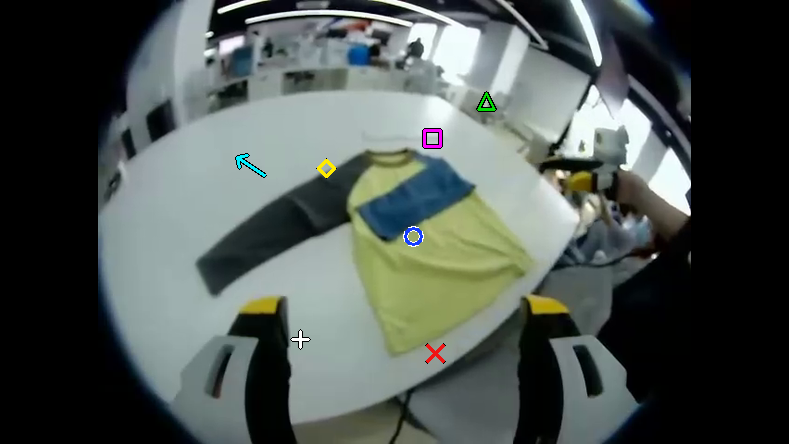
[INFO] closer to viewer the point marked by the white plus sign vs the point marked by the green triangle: the point marked by the white plus sign
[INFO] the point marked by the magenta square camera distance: 665 millimetres
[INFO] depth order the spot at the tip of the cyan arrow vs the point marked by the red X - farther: the spot at the tip of the cyan arrow
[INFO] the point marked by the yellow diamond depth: 427 millimetres
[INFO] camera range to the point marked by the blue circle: 354 millimetres
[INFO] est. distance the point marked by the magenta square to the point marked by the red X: 651 millimetres
